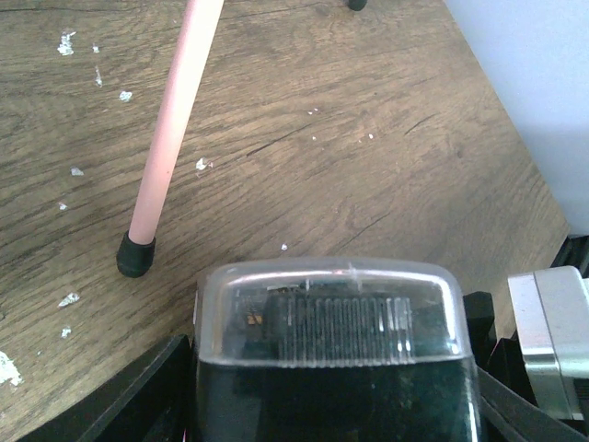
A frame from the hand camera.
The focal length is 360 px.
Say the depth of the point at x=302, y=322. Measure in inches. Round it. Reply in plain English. Along the camera's viewing axis, the point at x=302, y=322 is 3 in out.
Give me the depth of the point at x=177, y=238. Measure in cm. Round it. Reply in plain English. The point at x=177, y=238 sits 24 cm from the camera.
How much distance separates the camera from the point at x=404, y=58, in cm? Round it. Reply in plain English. The point at x=404, y=58 has a depth from the camera of 42 cm.
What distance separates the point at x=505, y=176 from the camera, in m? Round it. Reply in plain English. The point at x=505, y=176 has a depth from the camera of 0.47 m.
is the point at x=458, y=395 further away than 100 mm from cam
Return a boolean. false
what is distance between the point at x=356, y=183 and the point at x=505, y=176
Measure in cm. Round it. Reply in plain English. The 3D distance between the point at x=356, y=183 and the point at x=505, y=176 comes to 26 cm.
